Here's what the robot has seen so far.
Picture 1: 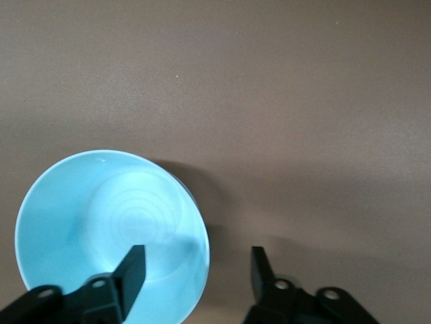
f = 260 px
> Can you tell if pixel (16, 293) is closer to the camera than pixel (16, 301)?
Nope
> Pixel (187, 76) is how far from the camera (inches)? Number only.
7.2
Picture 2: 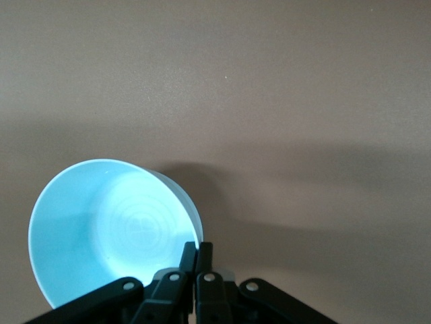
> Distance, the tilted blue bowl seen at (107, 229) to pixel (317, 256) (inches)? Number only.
6.7
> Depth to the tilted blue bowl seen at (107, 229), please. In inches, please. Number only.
7.9
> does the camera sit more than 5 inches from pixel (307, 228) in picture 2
Yep
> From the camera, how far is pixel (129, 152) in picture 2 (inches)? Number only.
9.0
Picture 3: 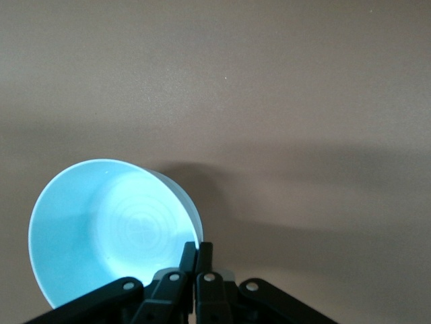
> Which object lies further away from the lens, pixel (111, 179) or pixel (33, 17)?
pixel (33, 17)
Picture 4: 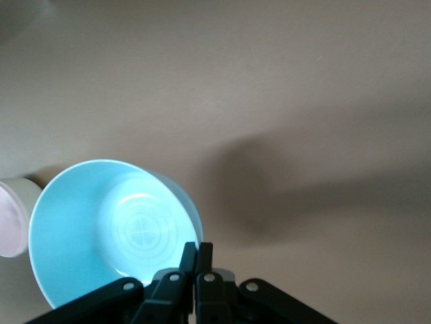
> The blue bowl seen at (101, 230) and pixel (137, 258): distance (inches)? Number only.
1.4
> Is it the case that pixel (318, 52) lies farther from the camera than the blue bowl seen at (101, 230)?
Yep
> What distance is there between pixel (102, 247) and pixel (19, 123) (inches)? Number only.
11.7
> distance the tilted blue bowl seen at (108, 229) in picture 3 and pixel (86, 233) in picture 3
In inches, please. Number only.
0.6
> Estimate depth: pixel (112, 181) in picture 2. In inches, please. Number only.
7.7
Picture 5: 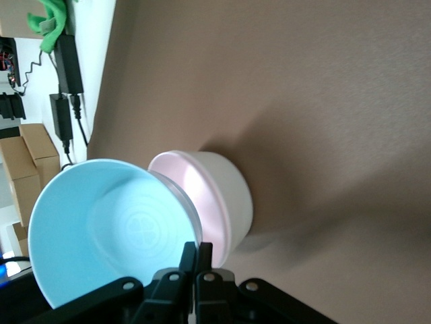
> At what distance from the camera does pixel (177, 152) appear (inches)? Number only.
9.2
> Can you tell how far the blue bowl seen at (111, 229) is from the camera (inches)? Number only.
8.0
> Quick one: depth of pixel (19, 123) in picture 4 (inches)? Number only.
15.1
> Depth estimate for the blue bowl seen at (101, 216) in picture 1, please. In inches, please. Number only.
7.6
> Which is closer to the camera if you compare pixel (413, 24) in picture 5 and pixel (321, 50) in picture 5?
pixel (413, 24) in picture 5
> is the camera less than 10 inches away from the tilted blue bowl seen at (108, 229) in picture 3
Yep
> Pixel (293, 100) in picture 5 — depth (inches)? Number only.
7.7
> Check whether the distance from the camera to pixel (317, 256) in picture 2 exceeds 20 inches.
Nope
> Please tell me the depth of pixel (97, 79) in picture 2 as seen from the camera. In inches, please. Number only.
8.8
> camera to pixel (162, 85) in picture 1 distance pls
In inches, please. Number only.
7.3
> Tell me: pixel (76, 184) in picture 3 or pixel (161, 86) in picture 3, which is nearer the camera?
pixel (76, 184) in picture 3
